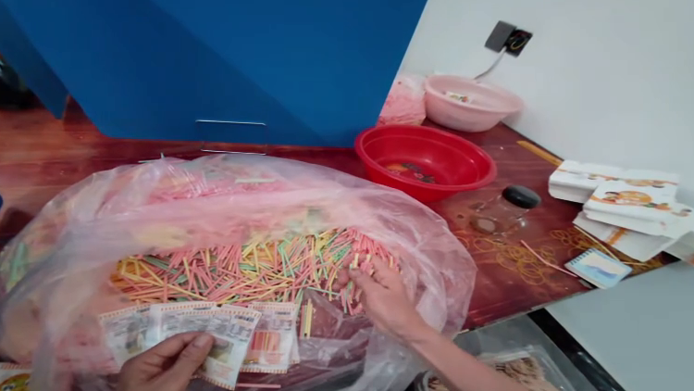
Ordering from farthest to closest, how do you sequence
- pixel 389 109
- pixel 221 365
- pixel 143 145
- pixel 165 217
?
pixel 389 109
pixel 143 145
pixel 165 217
pixel 221 365

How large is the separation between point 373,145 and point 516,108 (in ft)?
1.886

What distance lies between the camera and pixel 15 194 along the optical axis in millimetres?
488

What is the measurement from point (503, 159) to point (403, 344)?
857 mm

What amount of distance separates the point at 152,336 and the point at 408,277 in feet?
1.210

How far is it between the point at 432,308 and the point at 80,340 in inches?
17.39

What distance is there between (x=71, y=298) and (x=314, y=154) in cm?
60.9

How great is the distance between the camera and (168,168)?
1.502ft

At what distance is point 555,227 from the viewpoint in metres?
0.681

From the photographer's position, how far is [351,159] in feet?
2.520

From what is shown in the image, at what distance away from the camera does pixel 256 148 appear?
0.726 m

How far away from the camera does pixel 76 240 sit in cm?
29.0

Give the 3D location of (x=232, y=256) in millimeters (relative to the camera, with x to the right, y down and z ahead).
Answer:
(-171, 118, 408)

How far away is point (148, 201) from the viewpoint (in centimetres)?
39.1

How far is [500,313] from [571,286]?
7.52 inches

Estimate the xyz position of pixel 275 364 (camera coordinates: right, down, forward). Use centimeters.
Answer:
(-8.6, 26.7, 30.2)

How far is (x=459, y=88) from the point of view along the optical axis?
3.838 feet

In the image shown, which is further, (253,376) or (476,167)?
(476,167)

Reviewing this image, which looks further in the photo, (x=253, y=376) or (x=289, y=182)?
(x=289, y=182)

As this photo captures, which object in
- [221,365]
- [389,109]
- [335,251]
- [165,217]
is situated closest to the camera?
[221,365]

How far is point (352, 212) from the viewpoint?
0.467 m

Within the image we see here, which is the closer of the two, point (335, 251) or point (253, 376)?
point (253, 376)

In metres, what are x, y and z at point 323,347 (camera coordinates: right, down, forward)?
(-0.030, 0.262, 0.335)
